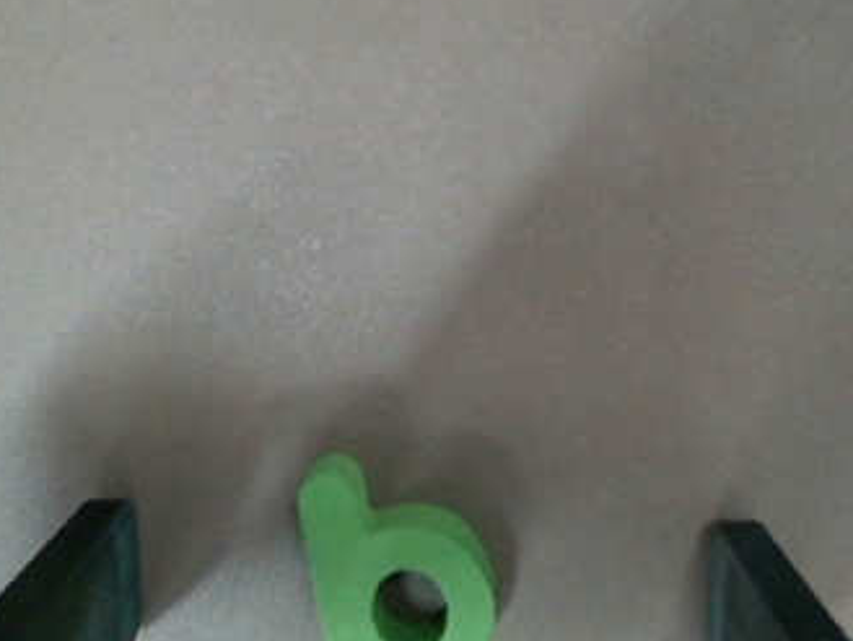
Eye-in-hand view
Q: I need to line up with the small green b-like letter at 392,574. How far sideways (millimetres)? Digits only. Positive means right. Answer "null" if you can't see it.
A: -4
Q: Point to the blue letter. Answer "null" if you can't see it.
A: null
